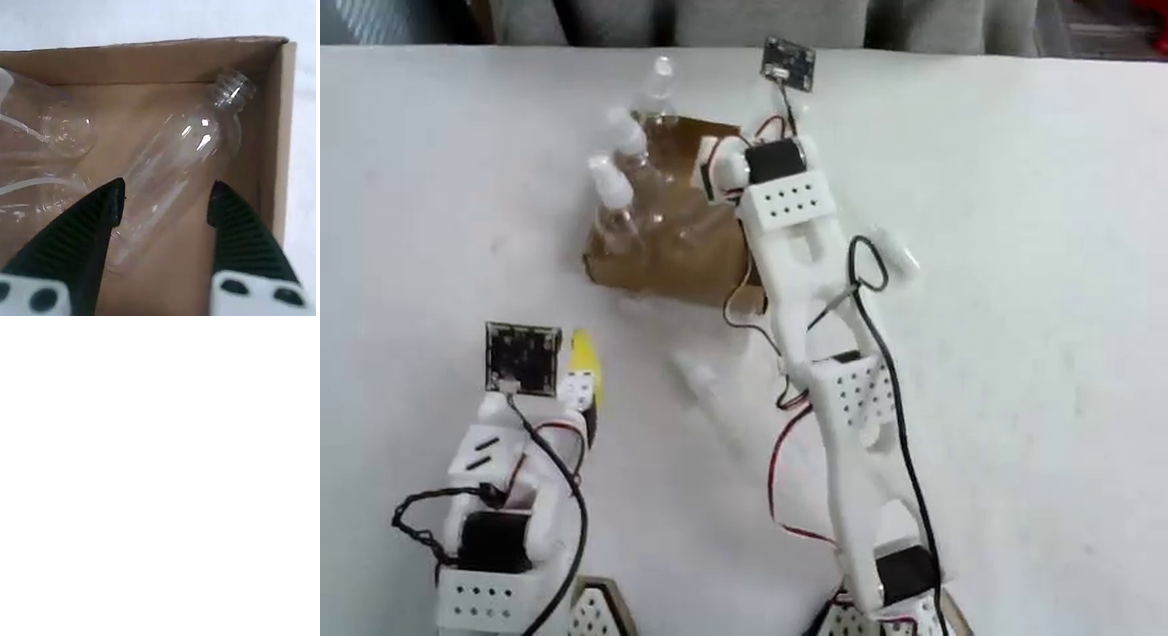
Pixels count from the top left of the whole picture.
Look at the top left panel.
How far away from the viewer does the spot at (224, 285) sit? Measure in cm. 7.9cm
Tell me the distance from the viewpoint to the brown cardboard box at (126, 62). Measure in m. 0.181m
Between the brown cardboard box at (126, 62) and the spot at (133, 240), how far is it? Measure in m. 0.118m
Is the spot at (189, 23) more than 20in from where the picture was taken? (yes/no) No
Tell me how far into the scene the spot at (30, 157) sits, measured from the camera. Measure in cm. 21.1cm
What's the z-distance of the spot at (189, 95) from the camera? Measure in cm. 20.4cm
